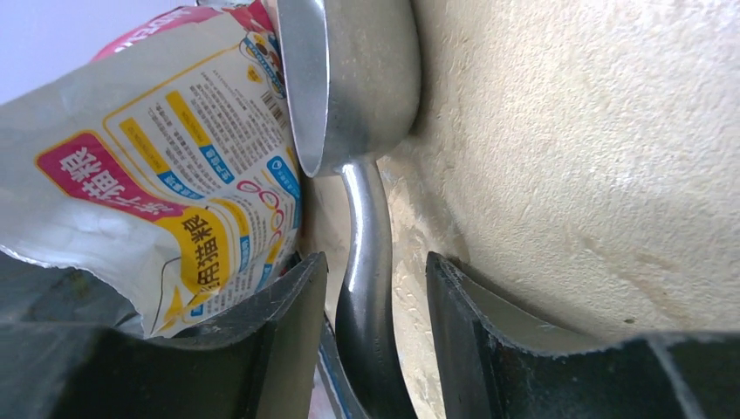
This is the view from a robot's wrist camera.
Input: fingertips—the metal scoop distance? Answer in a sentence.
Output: It's 9 cm.
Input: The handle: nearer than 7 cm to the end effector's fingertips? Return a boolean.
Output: true
